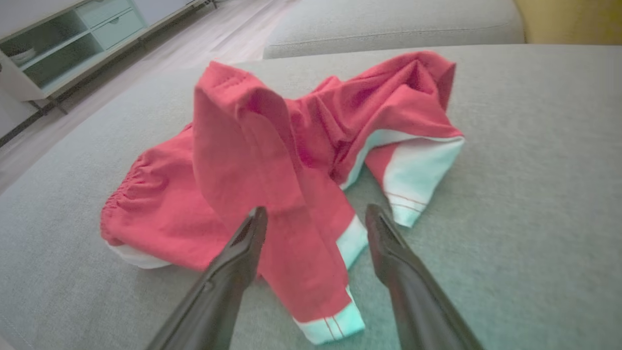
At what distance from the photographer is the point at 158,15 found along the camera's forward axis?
7.174ft

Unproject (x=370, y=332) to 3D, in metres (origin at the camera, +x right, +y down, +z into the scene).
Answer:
(0.033, 0.087, 0.126)

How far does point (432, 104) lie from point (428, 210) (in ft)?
0.220

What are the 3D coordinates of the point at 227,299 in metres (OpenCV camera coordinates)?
(-0.024, 0.036, 0.068)

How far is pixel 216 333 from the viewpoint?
0.196ft

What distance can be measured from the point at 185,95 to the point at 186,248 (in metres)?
0.305

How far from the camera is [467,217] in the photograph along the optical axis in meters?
0.151

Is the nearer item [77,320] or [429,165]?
[429,165]

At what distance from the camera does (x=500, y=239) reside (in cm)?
13.8

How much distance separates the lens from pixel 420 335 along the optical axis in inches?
2.23

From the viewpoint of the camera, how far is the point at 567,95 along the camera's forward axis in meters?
0.204

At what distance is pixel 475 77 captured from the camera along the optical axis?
0.814 feet

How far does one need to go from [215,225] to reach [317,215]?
6.9 centimetres

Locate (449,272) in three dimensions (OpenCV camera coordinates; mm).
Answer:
(79, 56, 134)

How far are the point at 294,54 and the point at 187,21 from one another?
2750 millimetres

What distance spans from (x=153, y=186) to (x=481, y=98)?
0.282 m

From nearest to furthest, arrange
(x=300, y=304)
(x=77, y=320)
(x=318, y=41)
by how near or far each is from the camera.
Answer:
(x=300, y=304) < (x=77, y=320) < (x=318, y=41)

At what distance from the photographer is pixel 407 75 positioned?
0.527ft

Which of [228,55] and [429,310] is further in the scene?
[228,55]

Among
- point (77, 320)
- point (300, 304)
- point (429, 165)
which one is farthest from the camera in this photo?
point (77, 320)

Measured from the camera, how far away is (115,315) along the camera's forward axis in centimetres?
17.6

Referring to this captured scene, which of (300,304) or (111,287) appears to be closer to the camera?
(300,304)

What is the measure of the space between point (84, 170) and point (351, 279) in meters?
0.364
